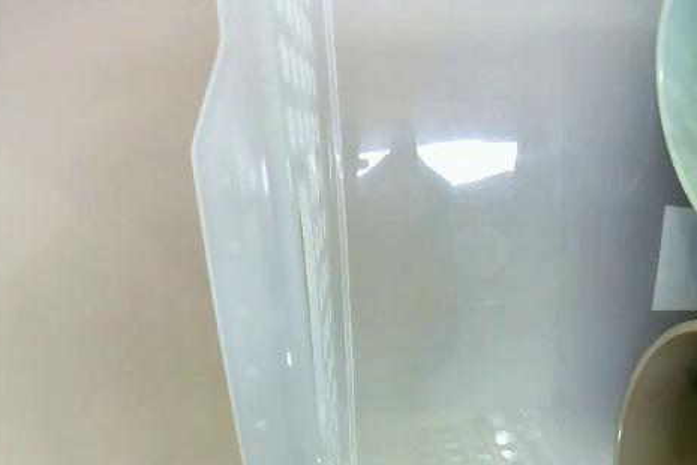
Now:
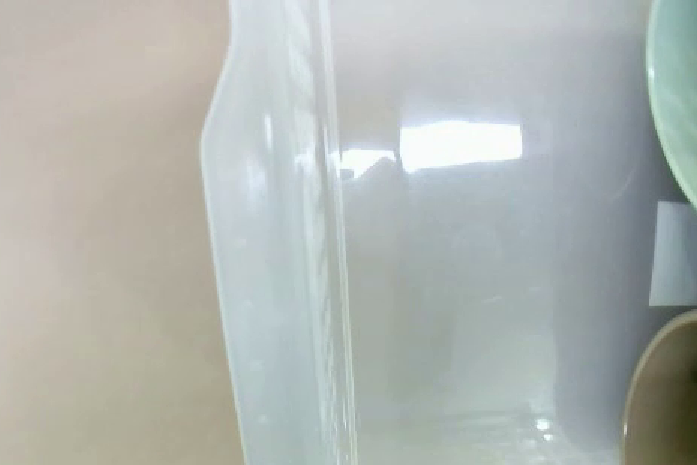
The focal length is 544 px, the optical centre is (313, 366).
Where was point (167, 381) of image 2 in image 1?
[59, 295]
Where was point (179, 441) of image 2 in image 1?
[71, 352]
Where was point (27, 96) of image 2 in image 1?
out of view
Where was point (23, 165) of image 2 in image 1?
out of view
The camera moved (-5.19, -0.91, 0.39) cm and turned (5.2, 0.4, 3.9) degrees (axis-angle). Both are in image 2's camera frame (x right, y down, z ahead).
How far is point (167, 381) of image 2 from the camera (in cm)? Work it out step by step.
Match in image 1: (59, 295)
Lens distortion: too large to triangulate
Depth: about 20.6 cm
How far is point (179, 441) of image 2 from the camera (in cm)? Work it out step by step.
Match in image 1: (71, 352)
Lens distortion: too large to triangulate
Depth: about 21.7 cm
